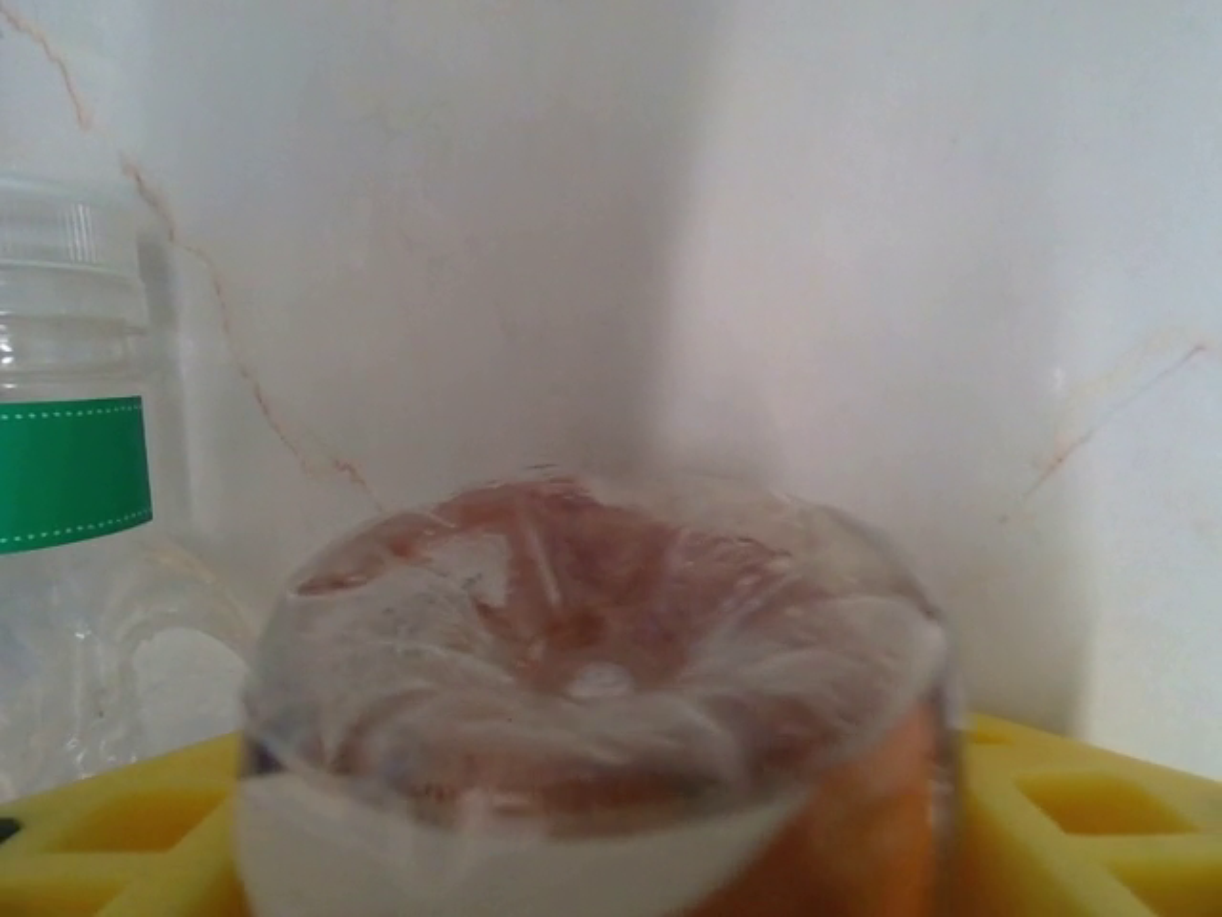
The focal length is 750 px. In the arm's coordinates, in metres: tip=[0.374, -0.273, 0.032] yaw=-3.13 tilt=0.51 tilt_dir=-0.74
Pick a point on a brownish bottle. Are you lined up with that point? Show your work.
Brownish bottle: at (594, 650)
Going straight down, the gripper lands at: (653, 703)
Error right in the picture ≈ 0.000 m
Error up in the picture ≈ 0.014 m
Picture right, in the arm's axes = (cos(yaw), sin(yaw)) = (cos(-3.13), sin(-3.13)) = (-1.000, -0.012)
Picture up, in the arm's axes = (-sin(yaw), cos(yaw)) = (0.012, -1.000)
Move = error right · picture right + error up · picture up = 0.000 · (-1.000, -0.012) + 0.014 · (0.012, -1.000) = (0.000, -0.014) m
Target = tip + move = (0.374, -0.273) + (0.000, -0.014) = (0.374, -0.287) m
Length of the move = √(0.000² + (-0.014)²) = 0.014 m
Lined up (within 0.02 m)? 0.014 < 0.02, so yes
